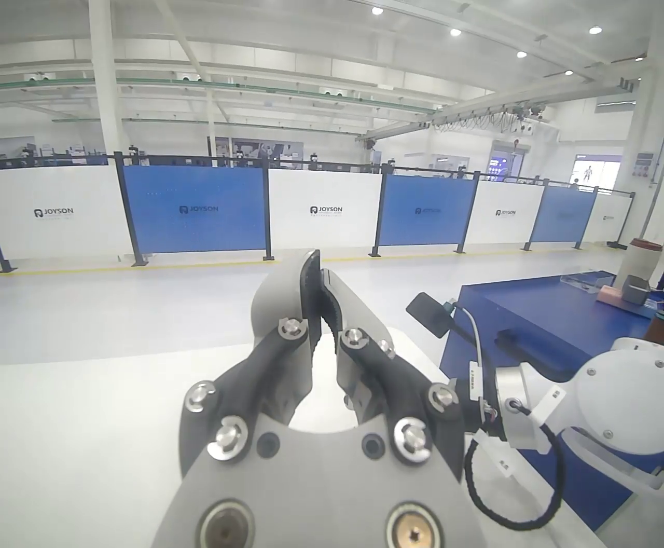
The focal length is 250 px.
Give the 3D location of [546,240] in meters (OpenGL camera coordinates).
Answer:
(3.717, 0.554, -3.958)

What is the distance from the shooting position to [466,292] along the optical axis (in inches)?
22.92

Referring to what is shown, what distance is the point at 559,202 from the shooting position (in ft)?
12.188

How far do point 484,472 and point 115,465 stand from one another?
518 millimetres

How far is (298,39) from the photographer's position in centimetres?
395.5

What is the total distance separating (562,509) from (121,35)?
6223 millimetres

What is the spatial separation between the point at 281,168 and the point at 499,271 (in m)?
2.994

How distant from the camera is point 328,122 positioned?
5.143 m

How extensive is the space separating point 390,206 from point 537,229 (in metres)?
2.635

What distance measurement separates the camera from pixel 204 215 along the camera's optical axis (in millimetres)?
2781

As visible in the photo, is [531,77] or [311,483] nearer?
[311,483]

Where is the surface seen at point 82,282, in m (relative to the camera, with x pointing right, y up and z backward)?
(-2.397, -0.086, -2.364)

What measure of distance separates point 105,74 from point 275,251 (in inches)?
121.58

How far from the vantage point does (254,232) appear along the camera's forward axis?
2.991 meters

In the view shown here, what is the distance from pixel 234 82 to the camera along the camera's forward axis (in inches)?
185.82

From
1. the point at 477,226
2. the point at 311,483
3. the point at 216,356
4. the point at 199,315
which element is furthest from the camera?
the point at 477,226

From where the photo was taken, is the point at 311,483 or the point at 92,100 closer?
the point at 311,483

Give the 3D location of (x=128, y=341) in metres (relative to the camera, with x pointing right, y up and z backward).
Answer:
(-1.296, -0.449, -1.612)

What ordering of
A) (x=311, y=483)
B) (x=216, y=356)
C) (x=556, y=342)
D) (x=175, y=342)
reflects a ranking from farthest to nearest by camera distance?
(x=175, y=342) > (x=216, y=356) > (x=556, y=342) > (x=311, y=483)

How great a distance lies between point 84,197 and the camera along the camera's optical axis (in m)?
2.447

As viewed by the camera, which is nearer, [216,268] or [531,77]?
[216,268]

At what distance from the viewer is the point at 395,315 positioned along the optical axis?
2.079 meters

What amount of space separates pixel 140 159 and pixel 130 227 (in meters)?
0.741
